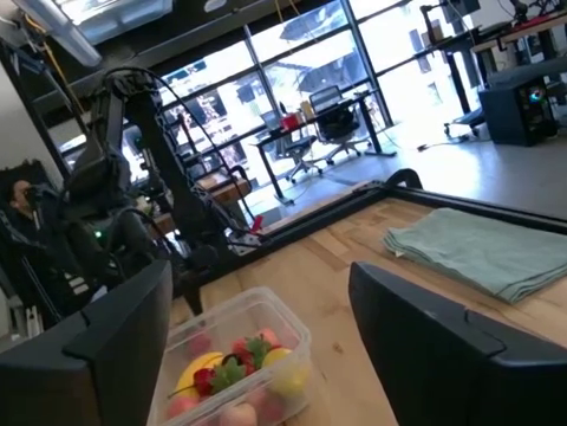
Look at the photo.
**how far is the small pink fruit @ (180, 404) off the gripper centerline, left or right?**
6.8 cm left

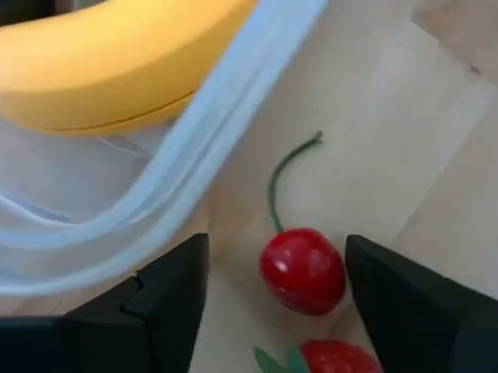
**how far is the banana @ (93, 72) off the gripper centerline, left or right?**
5.3 cm left

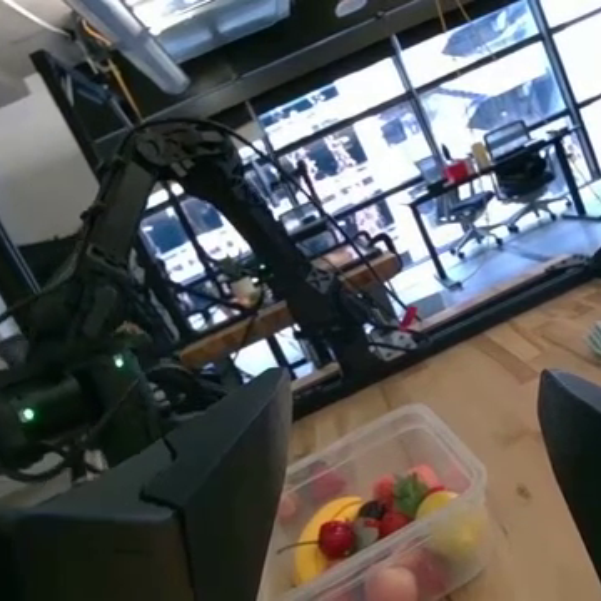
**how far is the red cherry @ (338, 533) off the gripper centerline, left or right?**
4.2 cm left

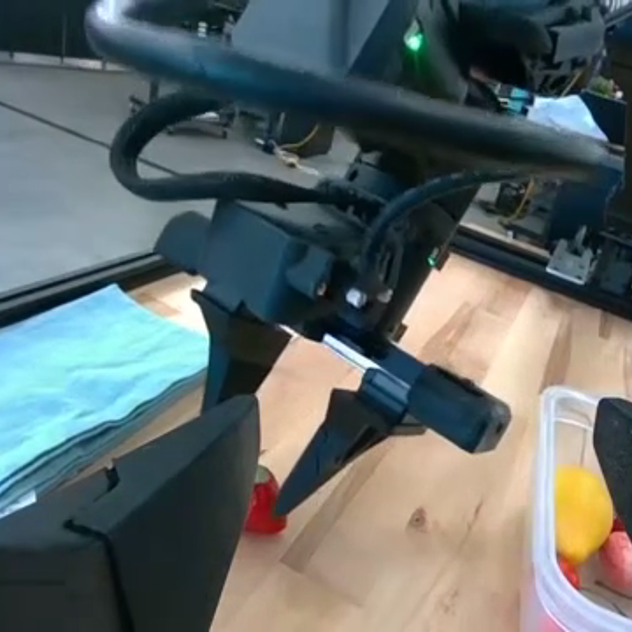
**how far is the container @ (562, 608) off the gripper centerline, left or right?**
6.0 cm right

